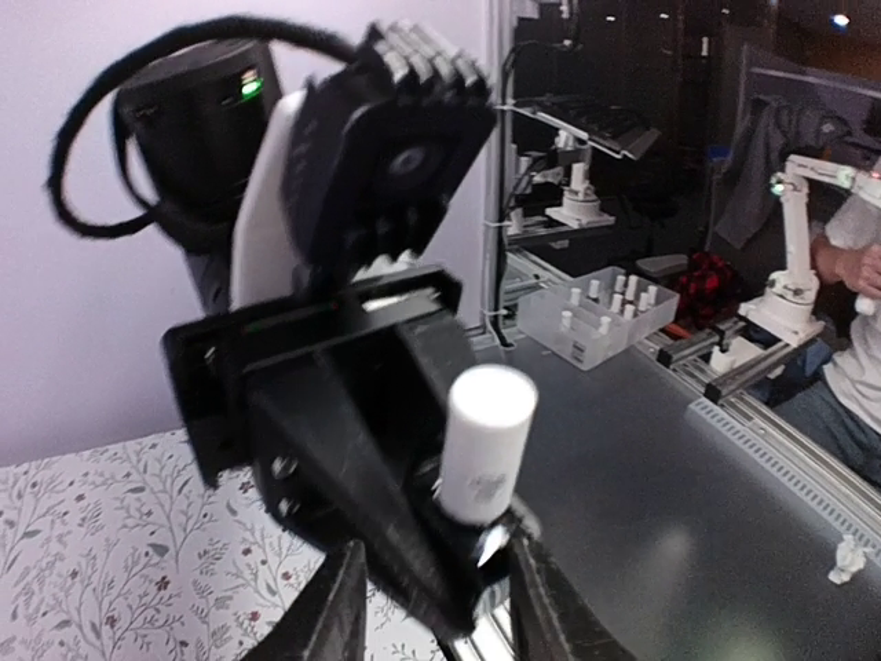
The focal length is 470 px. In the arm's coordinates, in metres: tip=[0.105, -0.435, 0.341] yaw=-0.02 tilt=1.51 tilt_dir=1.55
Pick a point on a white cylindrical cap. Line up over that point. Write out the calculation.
White cylindrical cap: pixel (493, 398)
Going straight down, the gripper lands at: (438, 569)
Error right in the picture ~ 0.011 m
Error up in the picture ~ 0.009 m
Picture right, in the arm's axes = (cos(yaw), sin(yaw)) = (cos(-0.02), sin(-0.02)) = (1.000, -0.020)
Picture up, in the arm's axes = (-sin(yaw), cos(yaw)) = (0.020, 1.000)
Move = error right * picture right + error up * picture up = 0.011 * (1.000, -0.020) + 0.009 * (0.020, 1.000) = (0.011, 0.009) m
Target = tip + move = (0.105, -0.435) + (0.011, 0.009) = (0.116, -0.426) m
Length of the move = sqrt(0.011**2 + 0.009**2) = 0.014 m
Lined up before moving (within 0.02 m)? 0.014 < 0.02, so yes
